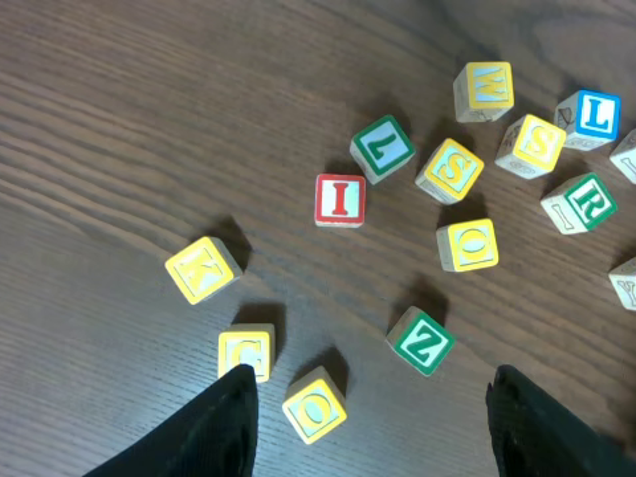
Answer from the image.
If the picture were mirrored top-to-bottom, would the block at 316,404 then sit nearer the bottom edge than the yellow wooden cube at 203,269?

No.

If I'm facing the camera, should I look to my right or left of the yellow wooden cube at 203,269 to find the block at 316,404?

Left.

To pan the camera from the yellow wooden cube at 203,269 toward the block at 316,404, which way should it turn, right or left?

Right.

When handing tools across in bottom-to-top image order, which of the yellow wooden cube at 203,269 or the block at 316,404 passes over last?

The yellow wooden cube.

